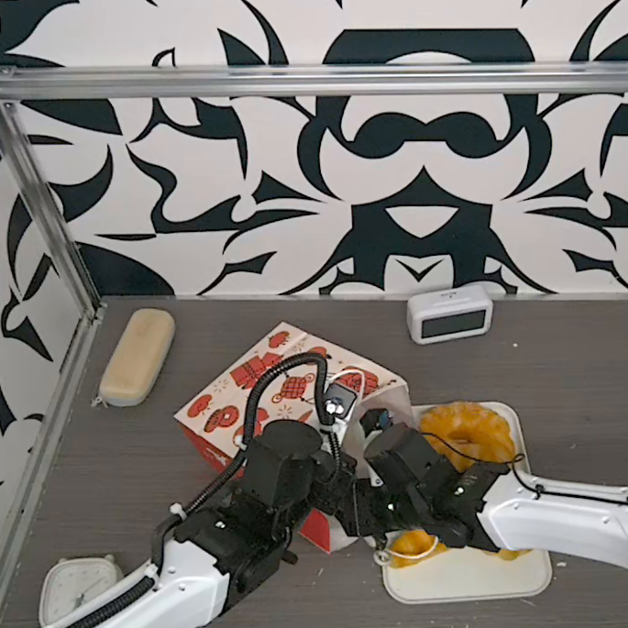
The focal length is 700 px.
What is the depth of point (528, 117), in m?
1.018
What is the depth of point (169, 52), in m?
0.932
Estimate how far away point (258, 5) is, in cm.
89.4
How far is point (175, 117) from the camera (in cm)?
102.2
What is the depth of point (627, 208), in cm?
114.7
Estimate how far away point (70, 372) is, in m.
1.195
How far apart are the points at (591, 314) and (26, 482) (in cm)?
94.8
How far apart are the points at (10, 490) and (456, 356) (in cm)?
71.2
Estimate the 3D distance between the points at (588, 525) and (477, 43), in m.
0.677
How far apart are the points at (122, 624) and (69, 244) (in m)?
0.856
